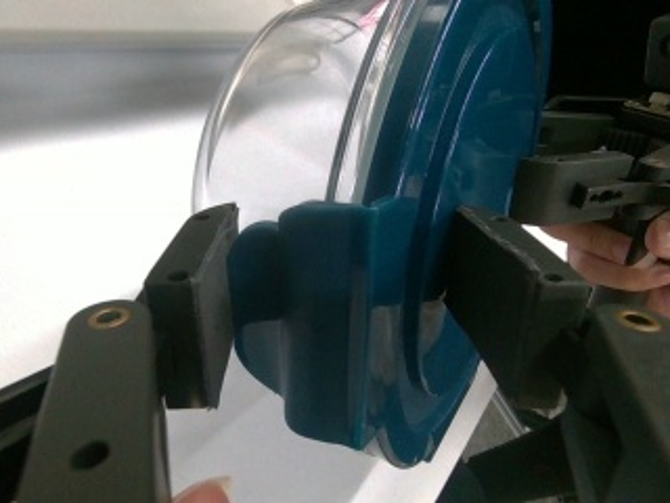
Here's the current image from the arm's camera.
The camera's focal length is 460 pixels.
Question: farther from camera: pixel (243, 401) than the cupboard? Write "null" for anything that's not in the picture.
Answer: null

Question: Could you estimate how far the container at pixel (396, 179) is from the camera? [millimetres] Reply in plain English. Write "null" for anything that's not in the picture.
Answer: Around 93 millimeters.

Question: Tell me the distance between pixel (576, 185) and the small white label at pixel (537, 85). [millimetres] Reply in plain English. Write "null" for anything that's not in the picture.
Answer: null

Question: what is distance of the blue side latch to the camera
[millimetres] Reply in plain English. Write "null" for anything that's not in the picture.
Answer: Roughly 94 millimeters from the viewpoint.

